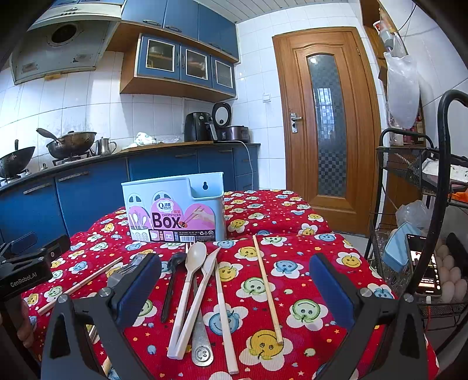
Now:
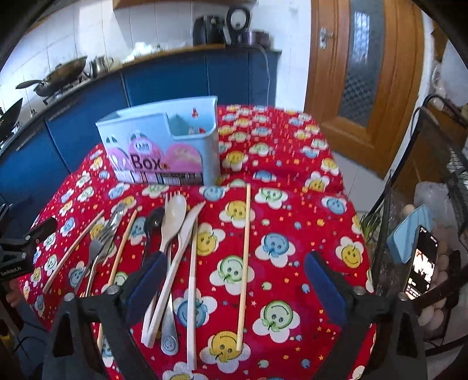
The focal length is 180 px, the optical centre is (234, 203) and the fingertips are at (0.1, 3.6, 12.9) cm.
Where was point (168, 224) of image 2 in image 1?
[191, 261]
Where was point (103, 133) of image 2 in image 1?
[128, 192]
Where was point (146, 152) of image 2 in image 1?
[168, 211]
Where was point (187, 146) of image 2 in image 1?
[204, 205]
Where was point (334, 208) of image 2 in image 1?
[326, 238]
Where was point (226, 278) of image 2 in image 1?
[251, 292]
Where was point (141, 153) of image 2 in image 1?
[163, 212]
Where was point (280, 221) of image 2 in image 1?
[285, 253]
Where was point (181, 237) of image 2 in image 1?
[205, 270]
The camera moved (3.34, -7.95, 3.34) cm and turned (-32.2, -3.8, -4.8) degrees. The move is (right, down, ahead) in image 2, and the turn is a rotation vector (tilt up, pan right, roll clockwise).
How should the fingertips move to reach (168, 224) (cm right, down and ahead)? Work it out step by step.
Match in image 1: (191, 261)
Lens distortion: small
Corrected for the turn = (191, 261) rotated by (32.2, 3.8, 4.8) degrees = (204, 154)
Parallax in y = 154 − 224 = -70 px
Pixels from centre = 154 − 203 = -49 px
Depth = (focal length × move down − pixels from centre × move ahead) ÷ parallax = (180 × (-7.95) − (-49) × 3.34) ÷ (-70) = (-1431 − (-163.66)) ÷ (-70) = -1267.34 ÷ (-70) = 18.1 cm
Right of the camera ≈ -7.0 cm
Down from the camera ≈ 2.2 cm
From the fingertips = (right, down, depth) − fingertips = (-7.0, 2.2, 18.1) − (0.1, 3.6, 12.9) = (-7.1, -1.4, 5.2) cm
Between the fingers? no
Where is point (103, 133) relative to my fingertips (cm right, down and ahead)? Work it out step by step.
Match in image 1: (128, 192)
Lens distortion: too large to triangulate
Estimated depth ≈ 20.5 cm
Right of the camera ≈ -19.9 cm
Down from the camera ≈ -10.7 cm
From the fingertips = (right, down, depth) − fingertips = (-19.9, -10.7, 20.5) − (0.1, 3.6, 12.9) = (-20.0, -14.3, 7.6) cm
Between the fingers? no
